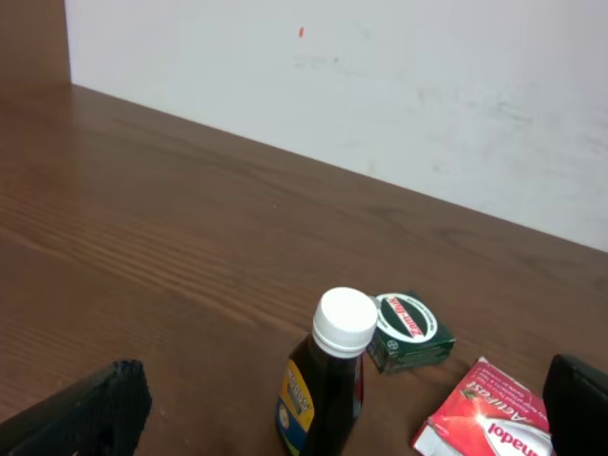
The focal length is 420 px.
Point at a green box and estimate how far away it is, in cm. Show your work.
Pixel: (412, 343)
Edges: (402, 294), (415, 366)
Size in pixels = sqrt((415 - 402)**2 + (366 - 294)**2) = 73 px
Real size ~ 6.0 cm
Depth = focal length * real size / size in pixels = 420 * 6.0 / 73 = 34.5 cm
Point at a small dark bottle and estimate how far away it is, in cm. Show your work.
Pixel: (321, 390)
Edges: (287, 364), (363, 385)
Size in pixels = sqrt((363 - 287)**2 + (385 - 364)**2) = 79 px
Real size ~ 4.1 cm
Depth = focal length * real size / size in pixels = 420 * 4.1 / 79 = 21.8 cm
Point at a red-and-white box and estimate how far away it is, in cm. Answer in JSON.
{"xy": [486, 427], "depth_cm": 25.5}
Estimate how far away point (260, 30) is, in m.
0.556
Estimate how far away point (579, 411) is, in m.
0.082
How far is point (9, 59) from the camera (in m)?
0.553
